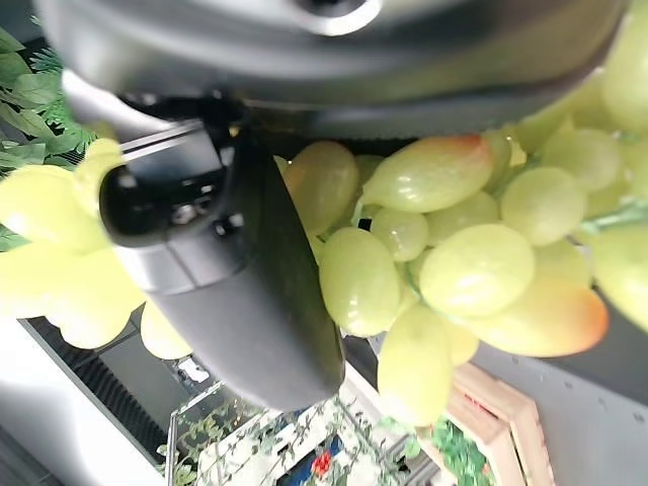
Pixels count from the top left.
The estimated depth of the spot at (525, 198) from the camera is 4 inches.
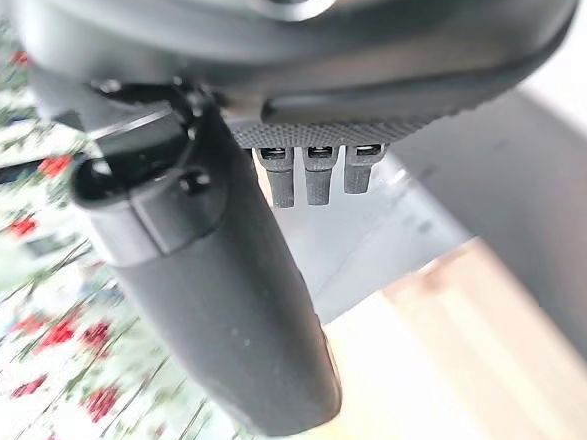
The estimated depth of the spot at (568, 395) from the camera is 10 inches.
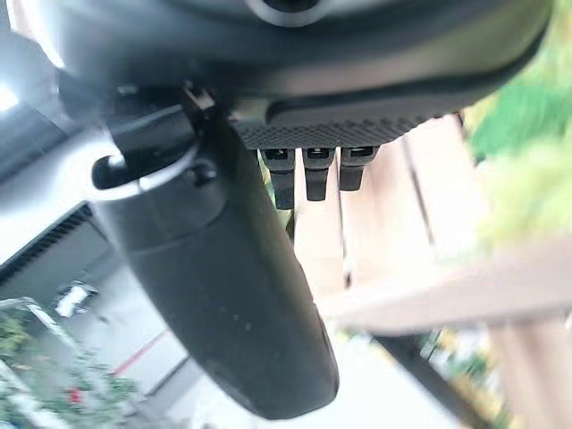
The estimated depth of the spot at (233, 352) from the camera is 3 inches.
